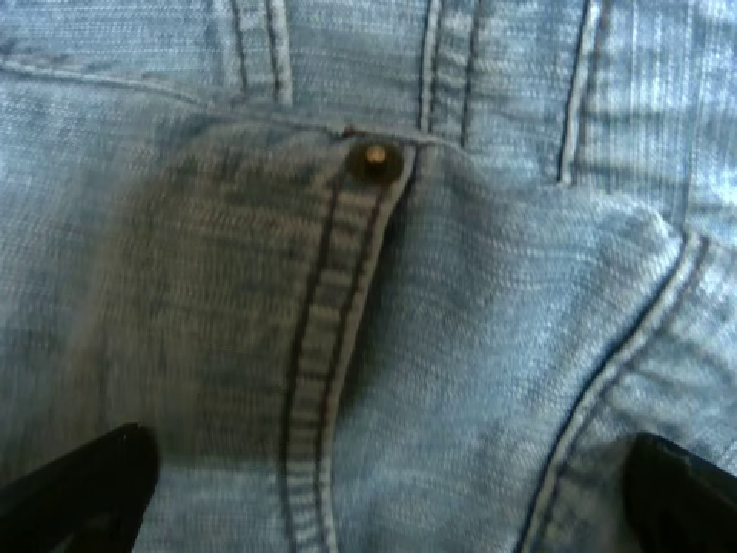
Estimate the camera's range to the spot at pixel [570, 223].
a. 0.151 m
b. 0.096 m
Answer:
b
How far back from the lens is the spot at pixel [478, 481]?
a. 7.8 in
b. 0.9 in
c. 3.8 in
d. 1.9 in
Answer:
c
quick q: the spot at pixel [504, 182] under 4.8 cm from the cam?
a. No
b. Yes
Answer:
a
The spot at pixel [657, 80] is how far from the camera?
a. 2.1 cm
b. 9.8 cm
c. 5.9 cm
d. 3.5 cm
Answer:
b
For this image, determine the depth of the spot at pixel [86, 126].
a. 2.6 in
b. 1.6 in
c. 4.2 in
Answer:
c
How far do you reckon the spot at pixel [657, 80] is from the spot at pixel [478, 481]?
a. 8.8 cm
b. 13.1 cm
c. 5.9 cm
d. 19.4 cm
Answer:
a
